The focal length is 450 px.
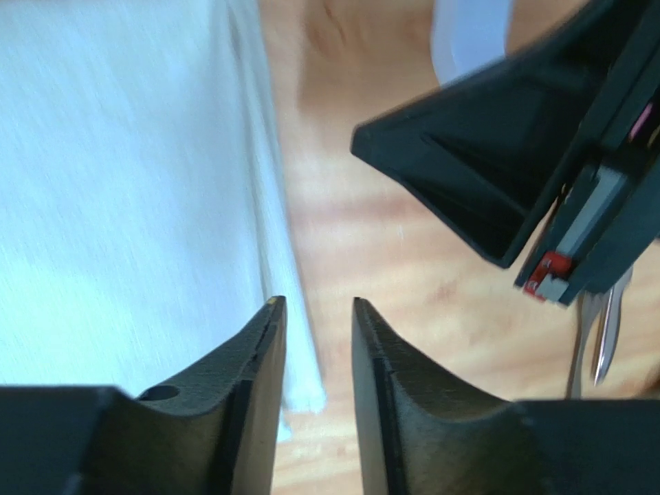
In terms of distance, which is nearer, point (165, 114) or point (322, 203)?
point (165, 114)

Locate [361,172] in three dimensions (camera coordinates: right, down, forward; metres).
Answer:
(0.017, -0.041, 0.242)

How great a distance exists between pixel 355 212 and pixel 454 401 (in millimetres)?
187

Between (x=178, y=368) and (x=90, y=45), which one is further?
(x=178, y=368)

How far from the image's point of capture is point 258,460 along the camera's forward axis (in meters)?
0.08

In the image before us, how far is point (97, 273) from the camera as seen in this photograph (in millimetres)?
223

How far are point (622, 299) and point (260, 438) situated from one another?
14.32 inches

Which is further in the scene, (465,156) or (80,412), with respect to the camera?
(465,156)

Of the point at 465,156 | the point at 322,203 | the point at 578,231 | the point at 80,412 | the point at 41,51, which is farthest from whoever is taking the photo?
the point at 322,203

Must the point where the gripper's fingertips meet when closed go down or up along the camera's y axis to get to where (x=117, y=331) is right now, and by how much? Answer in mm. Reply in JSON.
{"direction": "down", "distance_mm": 25}

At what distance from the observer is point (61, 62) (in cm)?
18.1

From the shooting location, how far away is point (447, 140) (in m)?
0.16

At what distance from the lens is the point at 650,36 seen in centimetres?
9.7

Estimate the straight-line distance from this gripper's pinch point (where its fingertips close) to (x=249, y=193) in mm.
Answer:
100

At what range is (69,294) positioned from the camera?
8.77 inches

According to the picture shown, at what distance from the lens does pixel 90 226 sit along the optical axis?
0.21m

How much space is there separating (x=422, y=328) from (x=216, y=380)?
0.24 meters

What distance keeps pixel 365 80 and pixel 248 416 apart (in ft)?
0.62

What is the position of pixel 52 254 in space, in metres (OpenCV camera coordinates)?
(-0.134, 0.003, 0.212)

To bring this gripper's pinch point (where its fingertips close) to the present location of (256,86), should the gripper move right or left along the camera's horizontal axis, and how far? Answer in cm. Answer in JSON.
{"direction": "left", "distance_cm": 3.0}

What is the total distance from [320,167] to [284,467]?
0.735ft

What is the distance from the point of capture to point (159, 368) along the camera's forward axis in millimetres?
257

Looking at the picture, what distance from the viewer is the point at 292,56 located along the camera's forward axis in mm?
207

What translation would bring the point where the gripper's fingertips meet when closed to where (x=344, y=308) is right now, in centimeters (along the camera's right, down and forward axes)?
(1.2, 1.7, 12.9)

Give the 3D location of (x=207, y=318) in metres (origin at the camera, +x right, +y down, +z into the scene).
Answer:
(-0.070, 0.041, 0.252)

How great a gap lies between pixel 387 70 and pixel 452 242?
0.11 metres

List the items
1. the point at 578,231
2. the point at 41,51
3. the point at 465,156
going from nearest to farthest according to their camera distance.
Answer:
1. the point at 578,231
2. the point at 465,156
3. the point at 41,51
